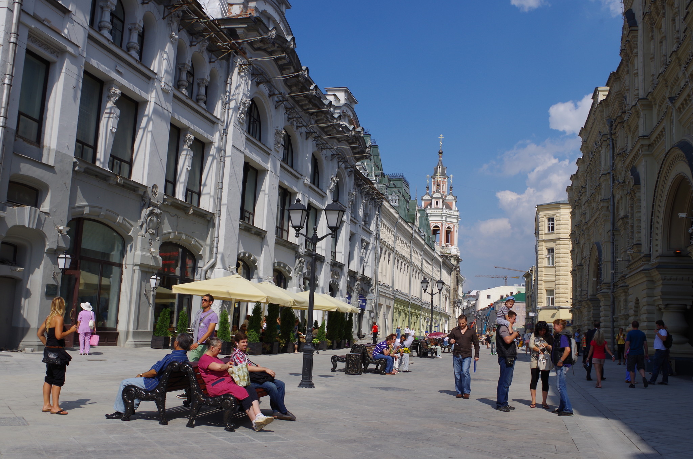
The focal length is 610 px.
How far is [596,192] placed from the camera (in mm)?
38844

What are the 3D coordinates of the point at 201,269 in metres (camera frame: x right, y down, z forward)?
(-5.72, 1.59, 24.03)

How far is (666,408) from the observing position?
11.4 metres

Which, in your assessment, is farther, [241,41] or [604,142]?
[604,142]

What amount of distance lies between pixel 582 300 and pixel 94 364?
35829mm

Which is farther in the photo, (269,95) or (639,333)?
(269,95)

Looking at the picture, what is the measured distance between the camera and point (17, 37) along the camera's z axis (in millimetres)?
14977

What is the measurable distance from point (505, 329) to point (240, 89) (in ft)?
60.9

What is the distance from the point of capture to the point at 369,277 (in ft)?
161

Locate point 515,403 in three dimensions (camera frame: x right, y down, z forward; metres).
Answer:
(3.28, 3.37, 11.80)

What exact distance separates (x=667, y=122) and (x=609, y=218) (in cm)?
1560

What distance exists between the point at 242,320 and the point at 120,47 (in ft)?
44.3

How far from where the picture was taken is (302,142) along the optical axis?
34.7 metres

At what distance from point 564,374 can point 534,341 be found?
33.1 inches

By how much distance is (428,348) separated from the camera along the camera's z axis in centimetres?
2861

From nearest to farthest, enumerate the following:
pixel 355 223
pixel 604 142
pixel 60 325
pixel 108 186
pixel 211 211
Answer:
pixel 60 325, pixel 108 186, pixel 211 211, pixel 604 142, pixel 355 223

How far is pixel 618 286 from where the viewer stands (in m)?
30.1

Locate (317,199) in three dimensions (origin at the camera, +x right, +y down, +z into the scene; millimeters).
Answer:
(-1751, -1854, 37188)

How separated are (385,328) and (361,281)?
1000 centimetres

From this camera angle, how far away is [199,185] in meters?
24.9

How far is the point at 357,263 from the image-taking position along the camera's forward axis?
46312 mm

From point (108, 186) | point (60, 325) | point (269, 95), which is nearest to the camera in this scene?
point (60, 325)

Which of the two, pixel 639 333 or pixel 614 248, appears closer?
pixel 639 333
